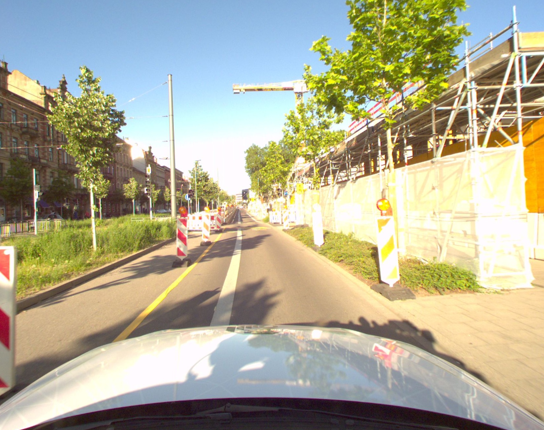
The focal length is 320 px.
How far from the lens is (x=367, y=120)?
7761 mm

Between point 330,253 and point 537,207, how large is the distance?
4.67m

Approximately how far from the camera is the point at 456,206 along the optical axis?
19.7 feet

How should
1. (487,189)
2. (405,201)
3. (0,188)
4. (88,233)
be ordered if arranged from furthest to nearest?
(0,188) → (88,233) → (405,201) → (487,189)

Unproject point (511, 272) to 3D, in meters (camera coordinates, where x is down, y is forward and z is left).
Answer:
(0.91, 5.51, -3.85)

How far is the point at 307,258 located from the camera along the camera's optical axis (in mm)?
9229

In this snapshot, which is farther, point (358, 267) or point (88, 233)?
point (88, 233)

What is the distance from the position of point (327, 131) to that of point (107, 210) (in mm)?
64854

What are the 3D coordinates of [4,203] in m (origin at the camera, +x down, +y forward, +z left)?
(-1.38, 36.90, 33.46)

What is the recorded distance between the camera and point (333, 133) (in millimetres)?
15510

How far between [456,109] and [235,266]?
5.71m

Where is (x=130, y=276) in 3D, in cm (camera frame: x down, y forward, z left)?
(135, 685, 318)

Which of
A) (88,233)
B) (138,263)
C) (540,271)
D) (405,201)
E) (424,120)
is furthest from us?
(88,233)

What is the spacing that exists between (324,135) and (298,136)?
130 cm

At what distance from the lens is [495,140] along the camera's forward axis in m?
8.28

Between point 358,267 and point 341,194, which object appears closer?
point 358,267

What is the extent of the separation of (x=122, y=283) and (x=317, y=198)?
37.3ft

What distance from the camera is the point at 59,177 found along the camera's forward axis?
41336mm

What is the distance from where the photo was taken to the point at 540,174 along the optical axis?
23.8ft

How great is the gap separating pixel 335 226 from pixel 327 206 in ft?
4.44

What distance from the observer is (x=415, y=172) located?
717 centimetres

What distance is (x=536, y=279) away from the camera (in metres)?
5.71

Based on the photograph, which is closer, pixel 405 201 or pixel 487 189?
pixel 487 189
